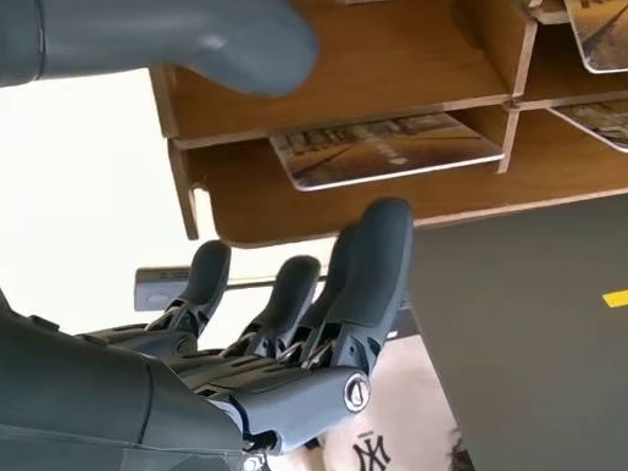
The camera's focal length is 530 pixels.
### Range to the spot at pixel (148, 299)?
448mm.

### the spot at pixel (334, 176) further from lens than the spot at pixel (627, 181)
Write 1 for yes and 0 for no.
0

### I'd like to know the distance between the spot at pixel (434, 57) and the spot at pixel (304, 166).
69mm.

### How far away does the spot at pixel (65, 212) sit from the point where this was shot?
349mm.

